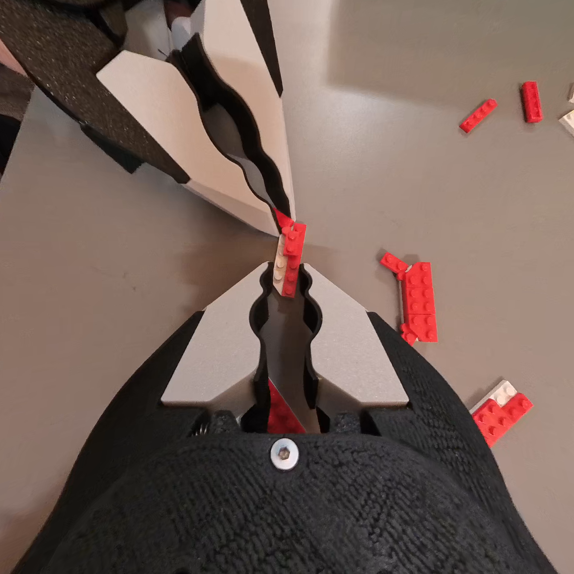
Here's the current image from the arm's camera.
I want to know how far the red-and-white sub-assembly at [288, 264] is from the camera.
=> approx. 15.2 cm
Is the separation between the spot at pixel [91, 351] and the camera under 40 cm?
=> yep
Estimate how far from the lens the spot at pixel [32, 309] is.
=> approx. 14.7 cm
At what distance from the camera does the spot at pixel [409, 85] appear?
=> approx. 18.3 cm
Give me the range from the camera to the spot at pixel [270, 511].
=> approx. 4.3 cm
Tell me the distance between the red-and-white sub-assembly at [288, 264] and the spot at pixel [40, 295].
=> approx. 15.5 cm
